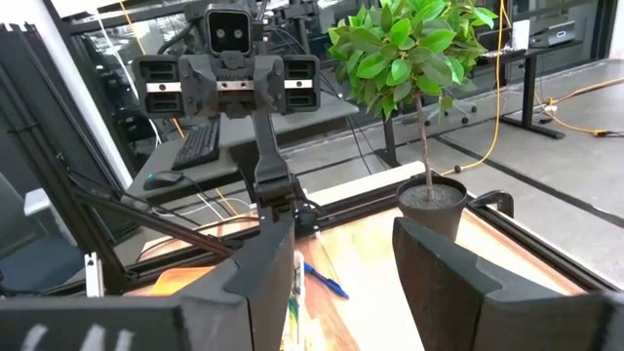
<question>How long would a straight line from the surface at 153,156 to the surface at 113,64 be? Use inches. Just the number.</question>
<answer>112.0</answer>
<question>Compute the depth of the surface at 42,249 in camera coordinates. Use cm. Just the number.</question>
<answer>158.4</answer>
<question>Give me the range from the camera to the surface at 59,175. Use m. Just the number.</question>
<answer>0.534</answer>
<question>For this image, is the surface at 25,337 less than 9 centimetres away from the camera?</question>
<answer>Yep</answer>
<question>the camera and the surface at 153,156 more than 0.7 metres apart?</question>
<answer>Yep</answer>
